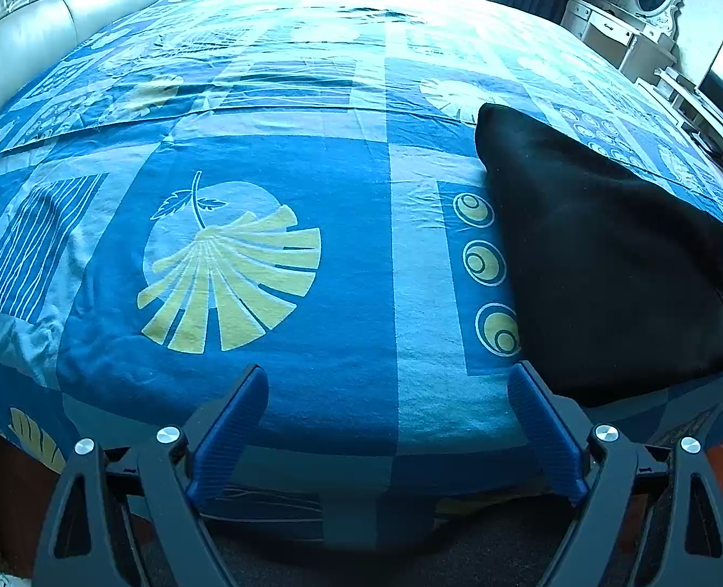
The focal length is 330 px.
Query: What distance is the black pants seen at (598, 257) from the camera at?
A) 11.2 in
B) 18.0 in
C) 7.0 in
D) 4.4 in
Result: C) 7.0 in
Query: What's the distance from my viewpoint to the blue patterned bed seen at (292, 305)?
A) 14.4 in
B) 7.5 in
Result: B) 7.5 in
Query: Pick the farther one: the spot at pixel (278, 222) or the spot at pixel (580, 360).
A) the spot at pixel (278, 222)
B) the spot at pixel (580, 360)
Result: A) the spot at pixel (278, 222)
Query: What's the range from the camera to the spot at pixel (261, 330)?
A) 12.4 in
B) 7.2 in
Result: B) 7.2 in
Query: how far between the blue patterned bed seen at (292, 305) and the black pants seen at (598, 257)
A) 4.4 in
B) 13.9 in
C) 2.5 in
D) 7.8 in
Result: D) 7.8 in
Query: Could you estimate how far the spot at pixel (166, 191) is from the camera?
A) 9.1 in
B) 17.8 in
C) 34.8 in
Result: A) 9.1 in
Query: Could you estimate how far the spot at pixel (502, 324) is from the camera?
A) 15.2 in
B) 58.6 in
C) 29.8 in
D) 7.7 in
Result: D) 7.7 in
Query: Please determine how far apart the spot at pixel (580, 360) and the spot at pixel (533, 415) are.
A) 13.1 in
B) 3.7 in
C) 7.0 in
Result: B) 3.7 in
